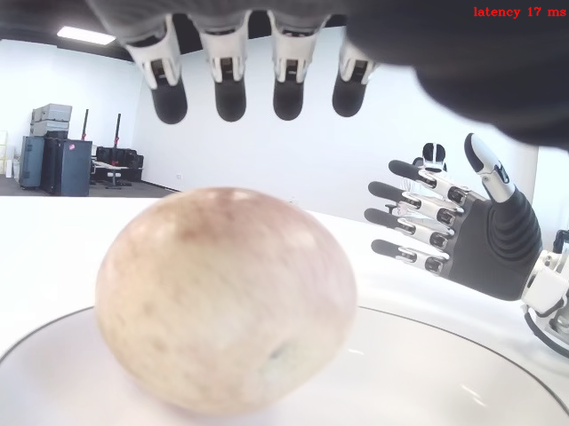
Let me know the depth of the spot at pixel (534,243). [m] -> 0.209
